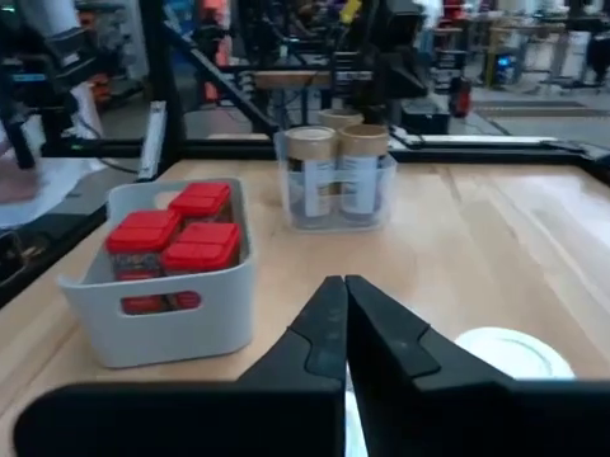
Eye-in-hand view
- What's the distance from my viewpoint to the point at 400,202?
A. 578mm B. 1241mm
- A. 578mm
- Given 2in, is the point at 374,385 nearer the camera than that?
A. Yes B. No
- B. No
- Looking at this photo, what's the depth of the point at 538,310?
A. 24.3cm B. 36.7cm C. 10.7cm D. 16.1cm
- B. 36.7cm
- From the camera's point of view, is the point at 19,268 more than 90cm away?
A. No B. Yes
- A. No
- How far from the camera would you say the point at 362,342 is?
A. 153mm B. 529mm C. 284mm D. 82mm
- D. 82mm
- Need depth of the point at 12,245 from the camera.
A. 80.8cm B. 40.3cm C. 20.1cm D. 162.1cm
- B. 40.3cm
